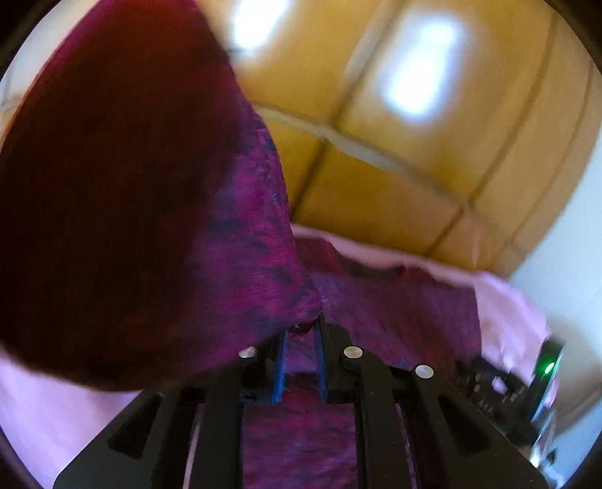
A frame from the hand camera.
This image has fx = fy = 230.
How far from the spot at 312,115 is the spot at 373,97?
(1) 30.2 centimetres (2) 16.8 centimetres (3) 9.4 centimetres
3
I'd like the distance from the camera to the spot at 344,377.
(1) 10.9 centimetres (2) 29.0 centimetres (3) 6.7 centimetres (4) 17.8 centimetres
3
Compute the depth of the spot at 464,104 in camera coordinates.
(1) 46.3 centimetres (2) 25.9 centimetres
2
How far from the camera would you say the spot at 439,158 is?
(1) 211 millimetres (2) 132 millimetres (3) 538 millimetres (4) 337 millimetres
4
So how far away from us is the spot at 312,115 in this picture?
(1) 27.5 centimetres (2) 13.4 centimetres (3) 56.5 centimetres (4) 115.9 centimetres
1
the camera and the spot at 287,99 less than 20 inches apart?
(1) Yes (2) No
1
